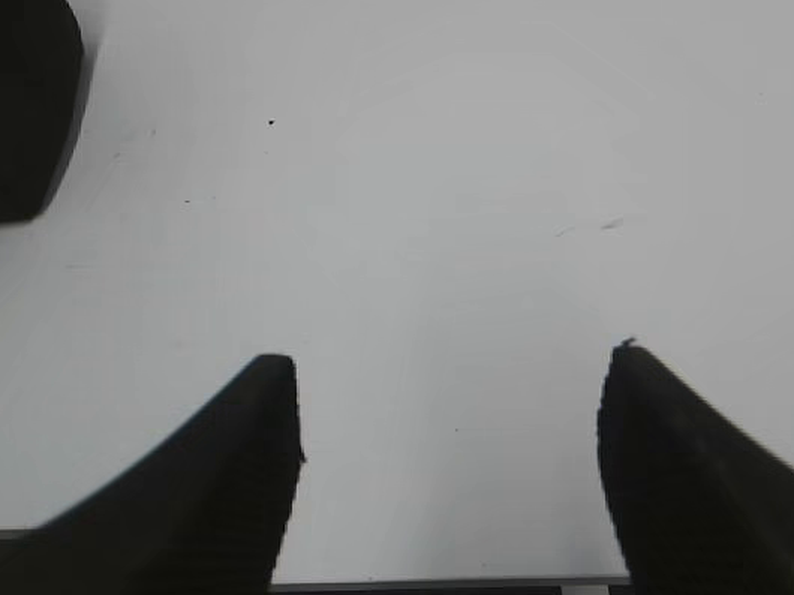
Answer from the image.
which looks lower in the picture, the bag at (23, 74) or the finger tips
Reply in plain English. In the picture, the finger tips appear lower than the bag at (23, 74).
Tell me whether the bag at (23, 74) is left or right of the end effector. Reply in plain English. Left, as far as I can tell.
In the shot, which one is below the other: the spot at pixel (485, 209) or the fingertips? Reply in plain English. The fingertips appear below the spot at pixel (485, 209) in the shot.
